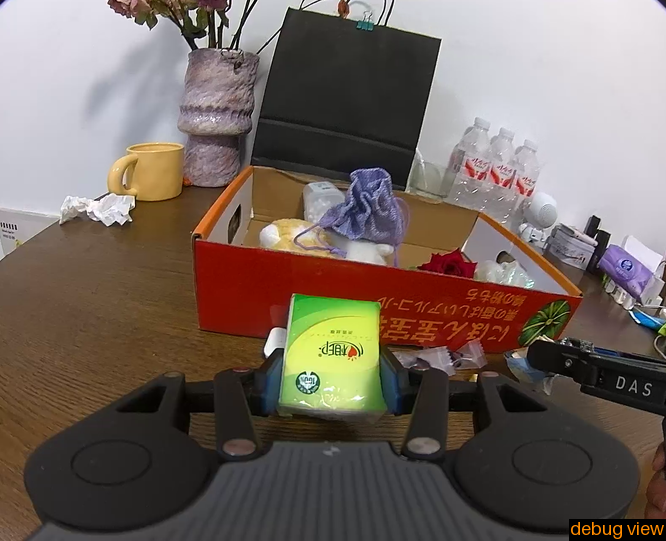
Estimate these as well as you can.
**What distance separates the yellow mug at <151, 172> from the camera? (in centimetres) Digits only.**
38.0

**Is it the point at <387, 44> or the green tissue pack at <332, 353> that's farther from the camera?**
point at <387, 44>

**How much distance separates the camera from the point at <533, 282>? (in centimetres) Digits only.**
29.7

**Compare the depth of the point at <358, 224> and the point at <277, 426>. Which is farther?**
point at <358, 224>

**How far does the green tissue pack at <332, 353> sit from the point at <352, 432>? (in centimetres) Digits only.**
5.6

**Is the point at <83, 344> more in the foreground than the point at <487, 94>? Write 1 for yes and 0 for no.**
1

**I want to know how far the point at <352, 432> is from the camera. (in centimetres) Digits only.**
15.9

